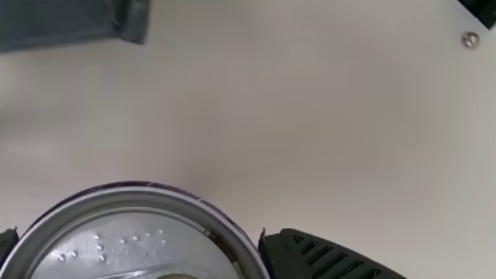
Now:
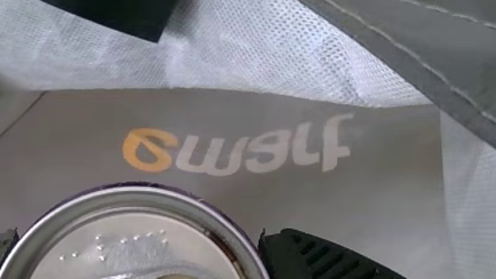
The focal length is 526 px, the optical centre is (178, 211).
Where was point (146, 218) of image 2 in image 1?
moved
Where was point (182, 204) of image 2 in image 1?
moved
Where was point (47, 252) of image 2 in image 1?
moved
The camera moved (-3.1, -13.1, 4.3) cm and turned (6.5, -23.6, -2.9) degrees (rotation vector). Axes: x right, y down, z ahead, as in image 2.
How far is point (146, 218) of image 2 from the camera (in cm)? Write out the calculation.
Same point in image 1: it moved, so can't triangulate
Estimated depth ~ 9.9 cm
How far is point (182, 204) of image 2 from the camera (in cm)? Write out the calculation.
Same point in image 1: it moved, so can't triangulate
Estimated depth ~ 9.9 cm
